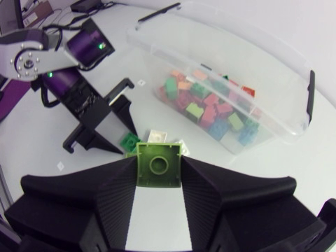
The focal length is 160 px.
Is the lime brick at (156, 161) further back in the scene than the container at (279, 105)? True or false? false
Tell which is farther away: point (26, 84) or point (216, 120). point (26, 84)
What's the z-distance of point (105, 81) from the camera? Give it in mm. 393
Find the distance between the lime brick at (156, 161) and the container at (279, 105). Give it in mm. 272
Looking at this photo, what's the depth of point (259, 14)? Give it in mm. 354
Say the depth of point (154, 246). Give it in mm. 226
